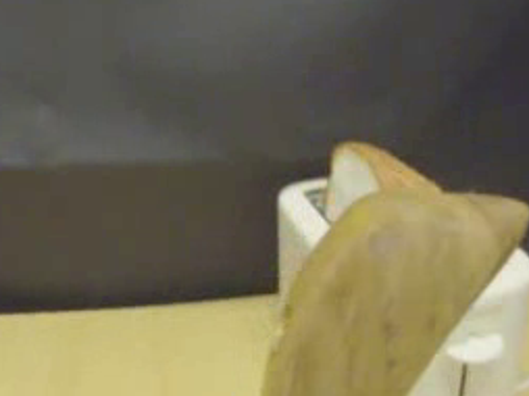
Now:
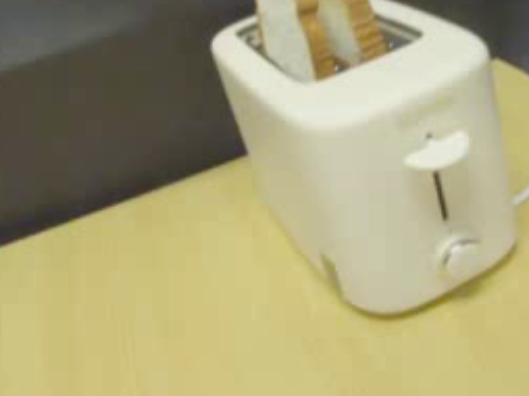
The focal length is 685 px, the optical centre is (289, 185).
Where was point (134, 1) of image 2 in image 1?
[219, 138]
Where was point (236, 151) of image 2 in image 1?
[267, 289]
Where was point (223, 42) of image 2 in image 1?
[290, 196]
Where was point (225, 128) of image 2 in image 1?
[265, 267]
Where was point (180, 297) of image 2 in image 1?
out of view
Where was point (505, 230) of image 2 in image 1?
out of view
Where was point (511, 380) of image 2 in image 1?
out of view
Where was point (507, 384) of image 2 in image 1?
out of view
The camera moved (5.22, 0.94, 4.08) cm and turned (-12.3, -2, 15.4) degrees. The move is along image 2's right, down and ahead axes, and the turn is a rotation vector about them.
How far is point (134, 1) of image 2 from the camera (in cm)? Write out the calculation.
Same point in image 1: (219, 138)
Lens distortion: too large to triangulate
Depth by eye ≈ 51.3 cm
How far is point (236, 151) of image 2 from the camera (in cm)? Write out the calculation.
Same point in image 1: (267, 289)
Lens distortion: too large to triangulate
Depth by eye ≈ 61.6 cm
